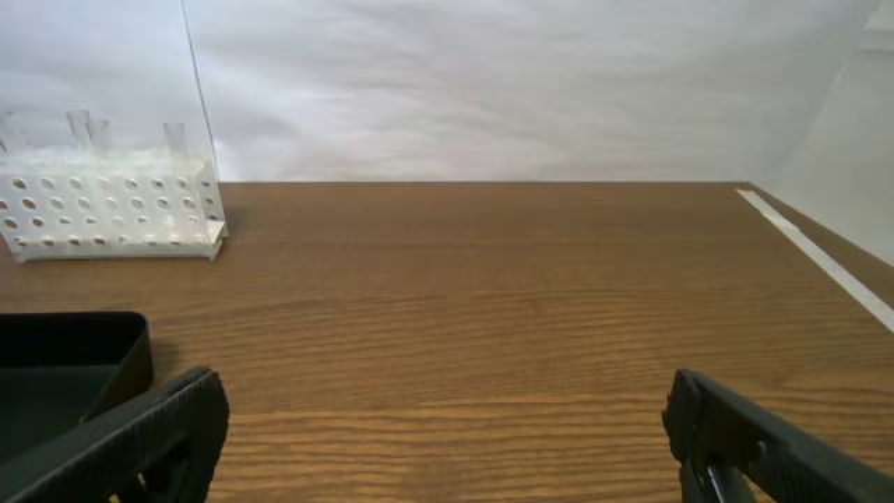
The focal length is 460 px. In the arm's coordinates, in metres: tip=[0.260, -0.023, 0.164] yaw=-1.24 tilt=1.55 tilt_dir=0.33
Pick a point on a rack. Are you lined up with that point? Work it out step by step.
Rack: at (108, 210)
Spot straight below the gripper: below the image
Gap right in the image ≈ -0.302 m
Gap up in the image ≈ 0.294 m
Image right, in the arm's axes = (cos(yaw), sin(yaw)) = (cos(-1.24), sin(-1.24)) = (0.325, -0.946)
Image up, in the arm's axes = (-sin(yaw), cos(yaw)) = (0.946, 0.325)
Move = gap right × image right + gap up × image up = -0.302 × (0.325, -0.946) + 0.294 × (0.946, 0.325) = (0.180, 0.381) m
Target = tip + move = (0.260, -0.023) + (0.180, 0.381) = (0.440, 0.358) m
Distance to move = √(0.180² + 0.381²) = 0.421 m
Lined up (within 0.02 m)? 0.421 ≥ 0.02, so no
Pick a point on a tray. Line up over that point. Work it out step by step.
Tray: at (70, 366)
Spot straight below the gripper: below the image
Gap right in the image ≈ -0.261 m
Gap up in the image ≈ 0.164 m
Image right, in the arm's axes = (cos(yaw), sin(yaw)) = (cos(-1.24), sin(-1.24)) = (0.325, -0.946)
Image up, in the arm's axes = (-sin(yaw), cos(yaw)) = (0.946, 0.325)
Move = gap right × image right + gap up × image up = -0.261 × (0.325, -0.946) + 0.164 × (0.946, 0.325) = (0.070, 0.300) m
Target = tip + move = (0.260, -0.023) + (0.070, 0.300) = (0.330, 0.277) m
Distance to move = √(0.070² + 0.300²) = 0.308 m
Already lined up (within 0.02 m)? 0.308 ≥ 0.02, so no
